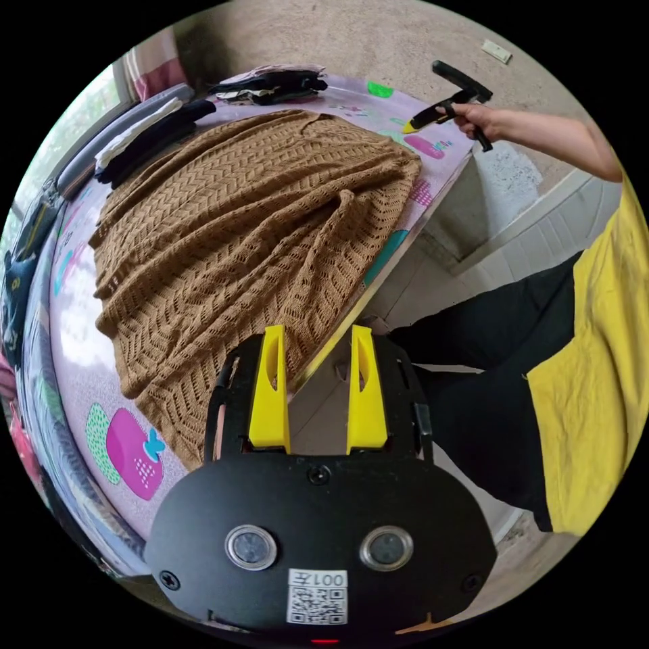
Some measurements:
Quick one: depth of the spot at pixel [257, 464]? Tell me briefly.
4.8 centimeters.
At what distance from the camera does the spot at pixel [267, 307] appear? Tell me briefly.
Around 15.4 centimeters.
Under 30 centimeters from the camera, the spot at pixel [294, 195]? (Y/N)
Y
Which one's nearer, the spot at pixel [180, 386] or the spot at pixel [280, 430]? Tell me briefly.
Closer: the spot at pixel [280, 430]
